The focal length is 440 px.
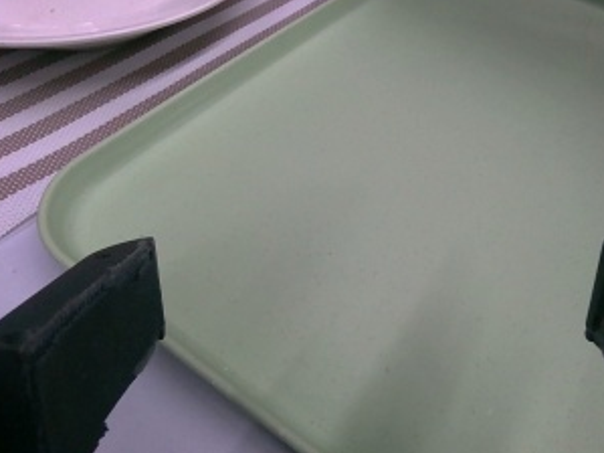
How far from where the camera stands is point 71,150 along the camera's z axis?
200 mm

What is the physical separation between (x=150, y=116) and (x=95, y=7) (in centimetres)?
11.3

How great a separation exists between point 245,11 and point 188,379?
0.761 feet

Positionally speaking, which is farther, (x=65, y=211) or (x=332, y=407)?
(x=65, y=211)

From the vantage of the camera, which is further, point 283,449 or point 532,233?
point 532,233

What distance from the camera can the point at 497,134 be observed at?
22.0cm

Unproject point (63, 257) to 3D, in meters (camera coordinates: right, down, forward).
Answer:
(-0.079, 0.010, 0.152)

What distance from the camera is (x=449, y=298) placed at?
16.3 cm

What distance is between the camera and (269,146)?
0.205 metres

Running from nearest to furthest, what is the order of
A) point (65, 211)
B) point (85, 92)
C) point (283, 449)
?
point (283, 449) < point (65, 211) < point (85, 92)

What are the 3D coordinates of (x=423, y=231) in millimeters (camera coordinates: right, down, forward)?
(51, 2, 181)

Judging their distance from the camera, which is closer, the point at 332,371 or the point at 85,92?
the point at 332,371

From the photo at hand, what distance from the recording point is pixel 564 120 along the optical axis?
9.09 inches

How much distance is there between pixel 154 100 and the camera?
0.224 meters

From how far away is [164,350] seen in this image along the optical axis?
14.8 cm

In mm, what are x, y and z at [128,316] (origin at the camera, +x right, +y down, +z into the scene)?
(-30, 15, 77)

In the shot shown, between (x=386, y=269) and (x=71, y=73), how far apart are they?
189mm

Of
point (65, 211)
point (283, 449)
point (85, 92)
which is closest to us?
point (283, 449)

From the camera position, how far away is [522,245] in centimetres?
17.9

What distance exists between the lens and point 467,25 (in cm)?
28.5

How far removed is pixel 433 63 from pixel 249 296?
183mm

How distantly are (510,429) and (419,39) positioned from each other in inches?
8.92

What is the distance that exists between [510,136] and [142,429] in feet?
0.681
